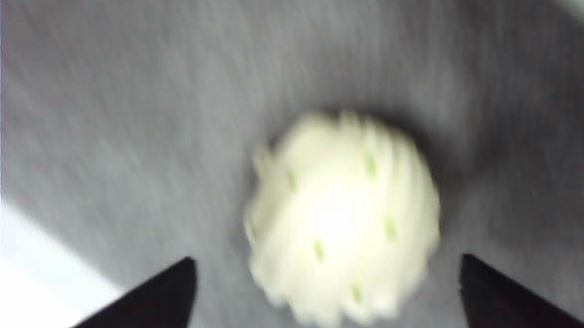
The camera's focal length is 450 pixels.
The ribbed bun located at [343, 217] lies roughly 18 millimetres from the fingertips.
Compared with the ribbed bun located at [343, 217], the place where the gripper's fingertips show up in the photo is lower.
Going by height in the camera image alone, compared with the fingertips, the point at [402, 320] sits lower.
